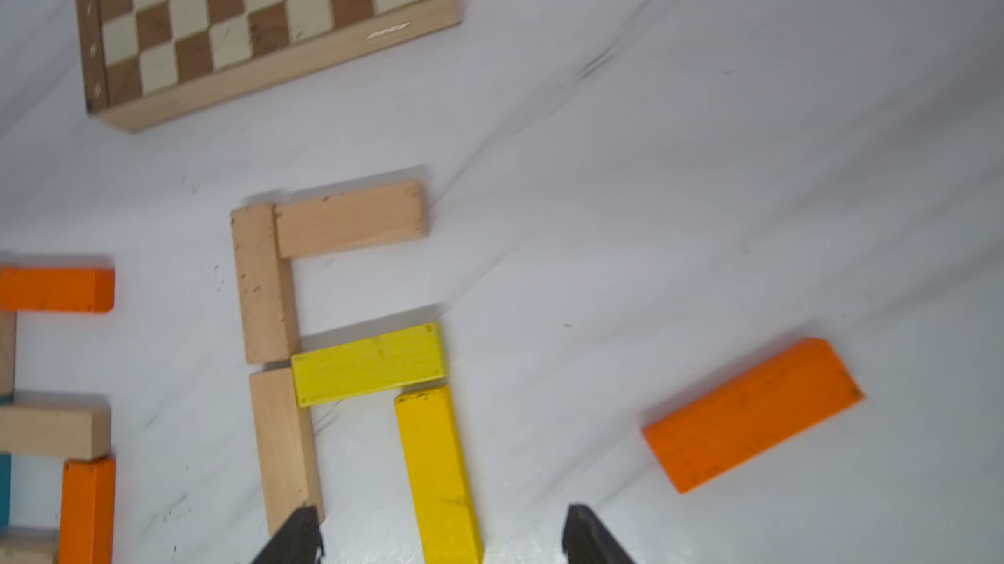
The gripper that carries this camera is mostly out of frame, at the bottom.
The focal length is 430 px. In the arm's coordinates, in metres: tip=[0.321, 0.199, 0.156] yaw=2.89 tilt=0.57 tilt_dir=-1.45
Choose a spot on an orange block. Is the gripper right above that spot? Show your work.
Orange block: at (791, 393)
Where the gripper would land: (501, 405)
Error right in the picture ~ 0.133 m
Error up in the picture ~ 0.014 m
Picture right, in the arm's axes = (cos(yaw), sin(yaw)) = (cos(2.89), sin(2.89)) = (-0.969, 0.249)
Picture up, in the arm's axes = (-sin(yaw), cos(yaw)) = (-0.249, -0.969)
Move = error right * picture right + error up * picture up = 0.133 * (-0.969, 0.249) + 0.014 * (-0.249, -0.969) = (-0.132, 0.020) m
Goal = tip + move = (0.321, 0.199) + (-0.132, 0.020) = (0.189, 0.219) m
Distance to move = sqrt((-0.132)**2 + 0.020**2) = 0.134 m
Lined up (within 0.02 m)? 0.134 >= 0.02, so no
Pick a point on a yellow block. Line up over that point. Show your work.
Yellow block: at (447, 520)
Where the gripper would land: (501, 405)
Error right in the picture ~ -0.028 m
Error up in the picture ~ -0.056 m
Picture right, in the arm's axes = (cos(yaw), sin(yaw)) = (cos(2.89), sin(2.89)) = (-0.969, 0.249)
Picture up, in the arm's axes = (-sin(yaw), cos(yaw)) = (-0.249, -0.969)
Move = error right * picture right + error up * picture up = -0.028 * (-0.969, 0.249) + (-0.056) * (-0.249, -0.969) = (0.041, 0.047) m
Goal = tip + move = (0.321, 0.199) + (0.041, 0.047) = (0.362, 0.246) m
Distance to move = sqrt(0.041**2 + 0.047**2) = 0.062 m
Lined up already (within 0.02 m)? 0.062 >= 0.02, so no
